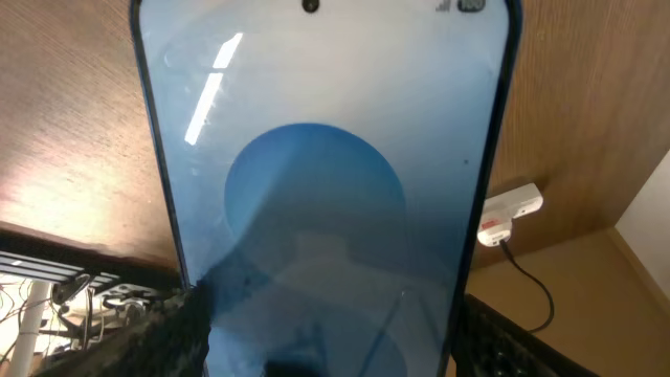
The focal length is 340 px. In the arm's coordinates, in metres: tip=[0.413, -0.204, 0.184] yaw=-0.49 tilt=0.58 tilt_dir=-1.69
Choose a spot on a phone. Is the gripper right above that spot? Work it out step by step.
Phone: at (327, 100)
Going straight down, the gripper lands at: (332, 309)
Offset right in the image ≈ 0.005 m
Offset up in the image ≈ 0.052 m
Image right, in the arm's axes = (cos(yaw), sin(yaw)) = (cos(-0.49), sin(-0.49)) = (0.882, -0.471)
Image up, in the arm's axes = (-sin(yaw), cos(yaw)) = (0.471, 0.882)
Move = offset right × image right + offset up × image up = 0.005 × (0.882, -0.471) + 0.052 × (0.471, 0.882) = (0.029, 0.044) m
New position = tip + move = (0.413, -0.204) + (0.029, 0.044) = (0.442, -0.160) m
Length of the move = √(0.029² + 0.044²) = 0.053 m
Lined up (within 0.02 m)? 0.053 ≥ 0.02, so no
